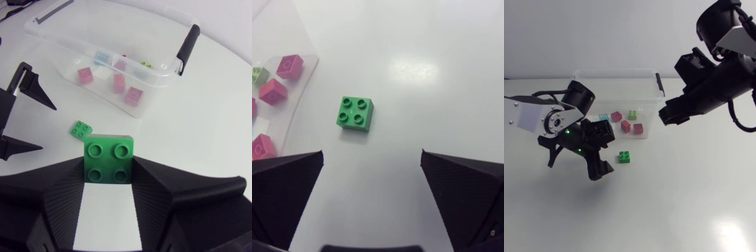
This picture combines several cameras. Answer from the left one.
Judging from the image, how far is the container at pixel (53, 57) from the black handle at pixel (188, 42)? It's about 26.1 centimetres.
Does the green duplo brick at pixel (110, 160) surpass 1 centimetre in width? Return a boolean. true
